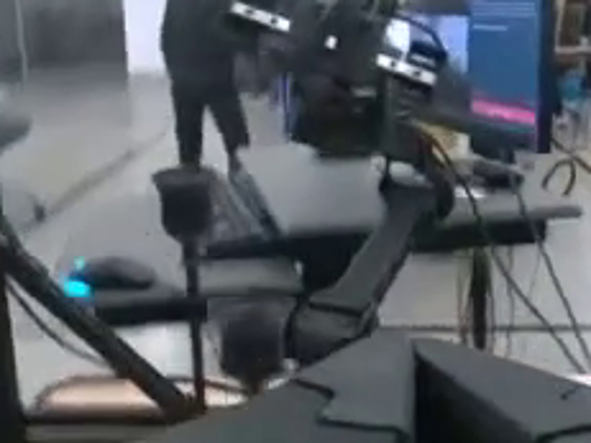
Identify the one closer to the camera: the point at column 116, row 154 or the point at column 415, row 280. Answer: The point at column 415, row 280.
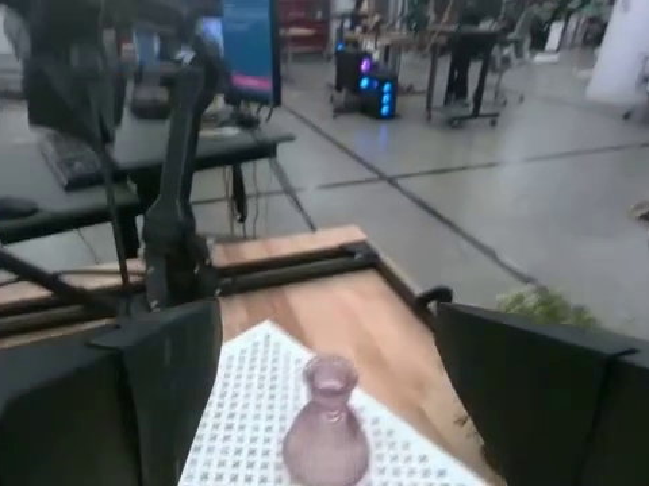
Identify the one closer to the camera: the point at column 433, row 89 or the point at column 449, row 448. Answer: The point at column 449, row 448.
